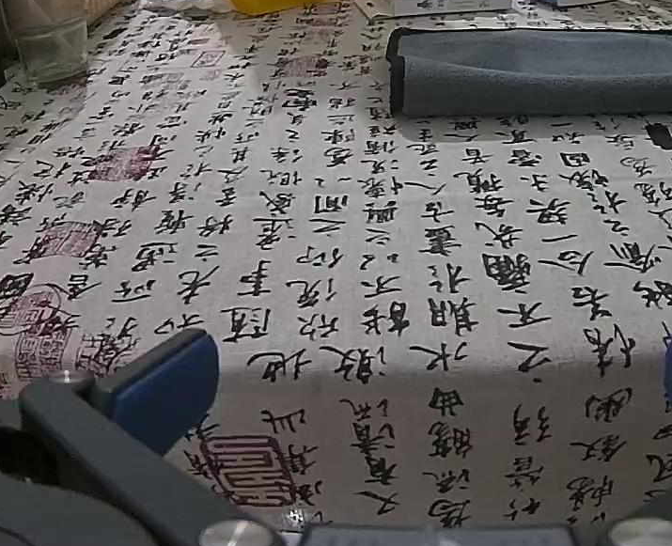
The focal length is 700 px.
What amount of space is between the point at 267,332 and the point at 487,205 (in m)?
0.144

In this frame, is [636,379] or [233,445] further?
[233,445]

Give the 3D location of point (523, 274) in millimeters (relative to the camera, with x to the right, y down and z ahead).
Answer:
(85, 2, 313)

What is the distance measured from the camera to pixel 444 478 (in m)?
0.297

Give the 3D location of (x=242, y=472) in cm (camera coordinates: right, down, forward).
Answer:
(-4.2, 8.8, 30.1)

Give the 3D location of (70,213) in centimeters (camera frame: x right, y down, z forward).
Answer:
(-15.4, -2.9, 38.5)

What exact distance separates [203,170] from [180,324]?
0.149m

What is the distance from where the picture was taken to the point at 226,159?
0.436 m

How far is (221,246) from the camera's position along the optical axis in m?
0.352

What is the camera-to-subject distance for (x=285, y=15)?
717 millimetres

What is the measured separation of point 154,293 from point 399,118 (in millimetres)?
226

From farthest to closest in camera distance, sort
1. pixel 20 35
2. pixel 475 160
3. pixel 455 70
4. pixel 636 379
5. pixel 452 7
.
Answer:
pixel 452 7 > pixel 20 35 > pixel 455 70 > pixel 475 160 > pixel 636 379

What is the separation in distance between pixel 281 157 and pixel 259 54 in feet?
0.729

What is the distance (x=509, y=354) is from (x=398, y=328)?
0.047 meters

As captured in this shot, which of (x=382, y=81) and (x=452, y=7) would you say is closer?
(x=382, y=81)

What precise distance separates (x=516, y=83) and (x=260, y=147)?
0.575 ft

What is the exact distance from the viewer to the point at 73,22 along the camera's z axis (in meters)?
0.573

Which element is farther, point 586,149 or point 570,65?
point 570,65

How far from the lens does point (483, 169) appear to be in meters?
0.400

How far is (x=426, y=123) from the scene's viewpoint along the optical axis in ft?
1.501

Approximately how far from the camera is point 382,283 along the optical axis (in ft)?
1.044

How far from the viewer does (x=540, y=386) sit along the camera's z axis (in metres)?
0.267

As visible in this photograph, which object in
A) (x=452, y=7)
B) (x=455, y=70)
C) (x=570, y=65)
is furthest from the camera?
(x=452, y=7)
